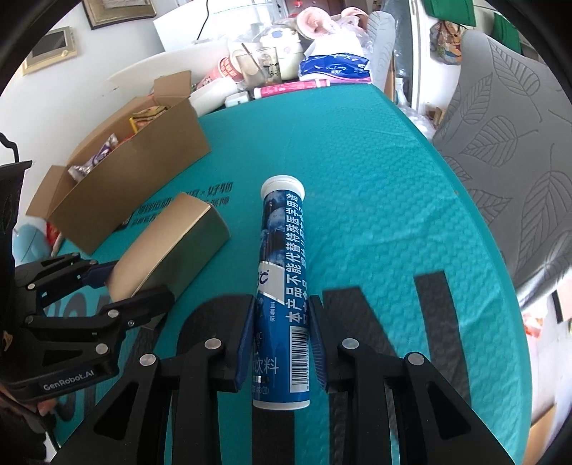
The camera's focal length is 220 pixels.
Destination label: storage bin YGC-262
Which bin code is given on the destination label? YGC-262
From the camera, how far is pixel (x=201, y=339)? Somewhere near 5.2 inches.
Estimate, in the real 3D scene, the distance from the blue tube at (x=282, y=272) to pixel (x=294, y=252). It comes to 0.6 inches.
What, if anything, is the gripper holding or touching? The gripper's jaws are on either side of a blue tube with a white cap, and appear to be gripping it.
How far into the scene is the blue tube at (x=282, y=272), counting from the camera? Depth: 4.5 inches.
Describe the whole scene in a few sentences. A black gripper reaches over a table with a teal covering marked with dark stripes and lettering, with a blue, white-capped tube between its jaws. Cardboard boxes stand to the left, one open with packets inside, and a pile of household items sits at the far end. Grey chairs with a leaf pattern are beside and behind the table.
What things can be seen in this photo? There is a teal-covered table with a tube, cardboard boxes, packaged items and assorted clutter, plus grey leaf-patterned chairs and a black gripper.
